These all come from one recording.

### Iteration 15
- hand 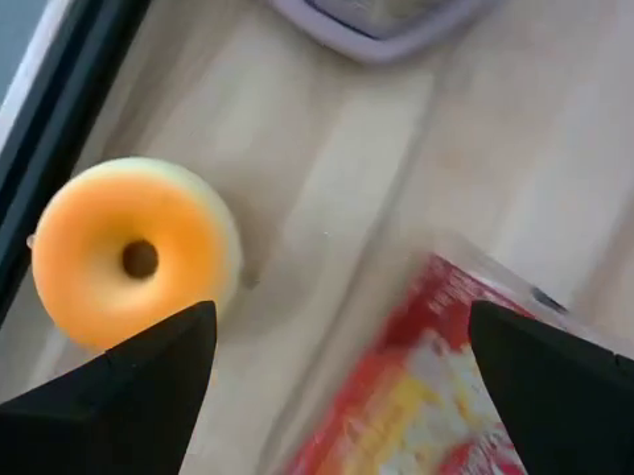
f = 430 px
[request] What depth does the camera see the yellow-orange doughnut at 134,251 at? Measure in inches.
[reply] Approximately 7.0 inches.

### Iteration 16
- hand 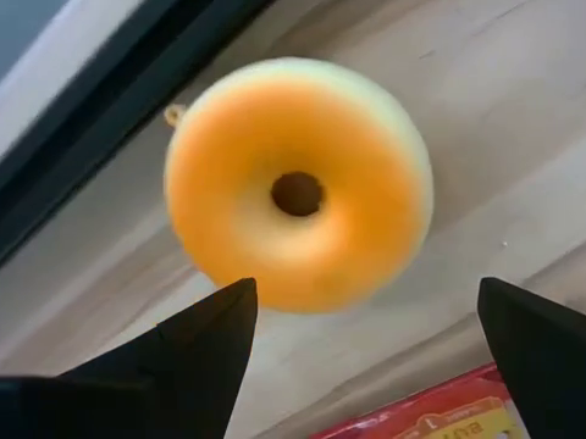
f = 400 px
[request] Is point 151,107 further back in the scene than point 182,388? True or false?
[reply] true
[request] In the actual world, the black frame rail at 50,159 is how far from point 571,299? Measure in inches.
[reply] About 7.7 inches apart.
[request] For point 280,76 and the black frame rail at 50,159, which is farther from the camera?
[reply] The black frame rail at 50,159 is further.
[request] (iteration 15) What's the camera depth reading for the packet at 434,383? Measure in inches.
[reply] Maybe 7.0 inches.
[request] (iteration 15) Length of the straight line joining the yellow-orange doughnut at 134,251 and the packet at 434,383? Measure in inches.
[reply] They're about 5.4 inches apart.
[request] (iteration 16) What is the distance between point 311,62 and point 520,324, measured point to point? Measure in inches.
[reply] I get 3.3 inches.
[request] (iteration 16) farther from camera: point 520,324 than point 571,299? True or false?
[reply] false
